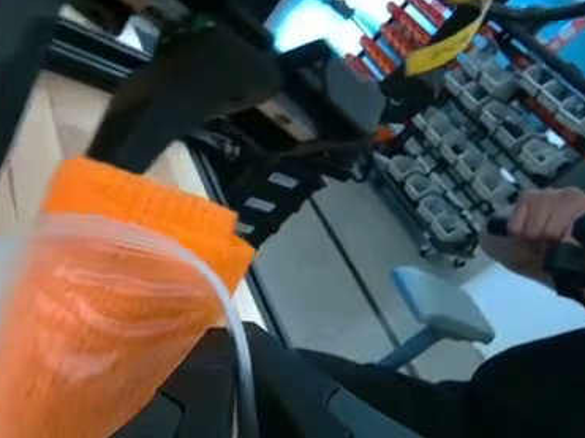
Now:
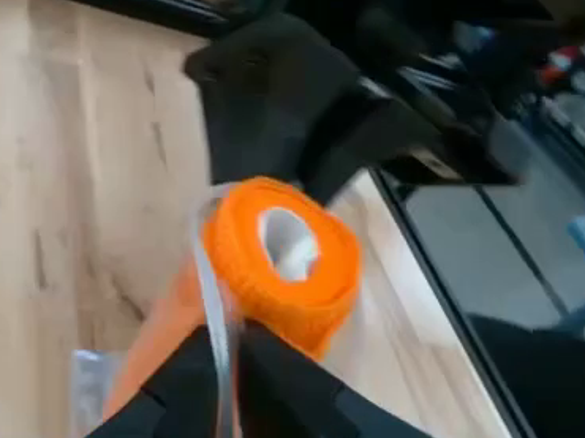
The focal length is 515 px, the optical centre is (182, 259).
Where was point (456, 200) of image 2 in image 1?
[311, 241]
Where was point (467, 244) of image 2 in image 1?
[319, 282]
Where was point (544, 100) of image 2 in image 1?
[383, 158]
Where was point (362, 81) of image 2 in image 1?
moved
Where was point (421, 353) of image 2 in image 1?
hidden
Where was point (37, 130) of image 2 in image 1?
out of view
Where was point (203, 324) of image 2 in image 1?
moved
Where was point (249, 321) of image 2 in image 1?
moved
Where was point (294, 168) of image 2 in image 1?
moved
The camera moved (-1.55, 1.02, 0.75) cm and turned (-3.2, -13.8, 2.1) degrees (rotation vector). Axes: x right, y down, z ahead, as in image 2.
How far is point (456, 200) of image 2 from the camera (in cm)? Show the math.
In image 1: (311, 241)
Lens distortion: small
Without the rotation = (311, 241) rotated by (3.2, 13.8, -2.1) degrees = (454, 201)
Disparity in x = 454 - 456 = -2 px, too small to triangulate
Depth by eye: about 221.6 cm
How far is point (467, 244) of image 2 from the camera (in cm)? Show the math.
In image 1: (319, 282)
Lens distortion: small
Without the rotation = (319, 282) rotated by (3.2, 13.8, -2.1) degrees = (464, 246)
Disparity in x = 464 - 467 = -3 px, too small to triangulate
Depth by eye: about 202.0 cm
